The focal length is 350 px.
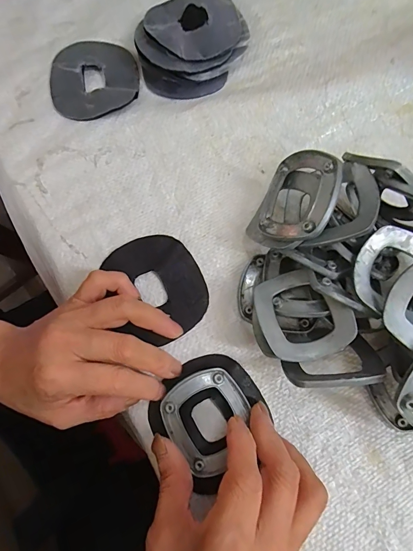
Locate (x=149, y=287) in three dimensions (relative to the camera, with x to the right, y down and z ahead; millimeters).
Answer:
(-44, 9, 265)

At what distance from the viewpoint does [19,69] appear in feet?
1.04

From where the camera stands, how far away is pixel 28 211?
28.6 cm

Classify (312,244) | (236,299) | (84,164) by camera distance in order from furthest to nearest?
(84,164), (236,299), (312,244)

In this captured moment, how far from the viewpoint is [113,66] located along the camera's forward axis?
0.31m

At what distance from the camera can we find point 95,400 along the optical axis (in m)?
0.23

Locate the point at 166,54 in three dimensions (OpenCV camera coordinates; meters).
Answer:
(-0.034, -0.186, 0.292)

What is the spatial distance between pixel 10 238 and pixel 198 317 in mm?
546

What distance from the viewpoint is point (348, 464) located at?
0.763 feet

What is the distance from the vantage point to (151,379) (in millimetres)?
228

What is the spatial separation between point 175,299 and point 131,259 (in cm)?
4.6

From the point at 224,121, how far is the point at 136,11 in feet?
0.51

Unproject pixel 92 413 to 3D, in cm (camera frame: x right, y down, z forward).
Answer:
(-7.5, 9.1, 22.9)

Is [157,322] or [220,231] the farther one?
[220,231]

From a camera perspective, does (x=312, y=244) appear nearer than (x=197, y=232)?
Yes

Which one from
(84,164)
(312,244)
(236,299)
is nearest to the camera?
(312,244)

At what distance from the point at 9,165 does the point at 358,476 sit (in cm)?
35.4

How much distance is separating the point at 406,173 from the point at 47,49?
32.8cm

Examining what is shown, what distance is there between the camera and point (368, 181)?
223 mm

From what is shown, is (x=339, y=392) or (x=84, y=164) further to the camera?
(x=84, y=164)

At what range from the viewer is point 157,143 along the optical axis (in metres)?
0.30

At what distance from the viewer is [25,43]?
1.070 feet

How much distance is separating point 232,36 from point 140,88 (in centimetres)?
9.2
